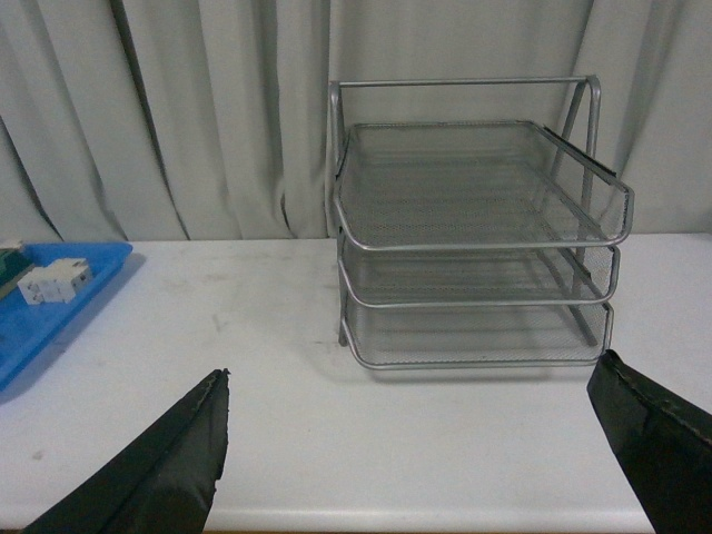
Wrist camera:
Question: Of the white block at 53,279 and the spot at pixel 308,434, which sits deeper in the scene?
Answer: the white block at 53,279

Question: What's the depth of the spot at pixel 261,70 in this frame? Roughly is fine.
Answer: 0.56 m

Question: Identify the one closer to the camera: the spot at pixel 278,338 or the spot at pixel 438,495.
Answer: the spot at pixel 438,495

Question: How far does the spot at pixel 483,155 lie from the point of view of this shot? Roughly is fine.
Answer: 0.63 m

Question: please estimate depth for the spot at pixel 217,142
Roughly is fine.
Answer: 0.62 m

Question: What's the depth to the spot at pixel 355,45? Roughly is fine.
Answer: 0.55 m

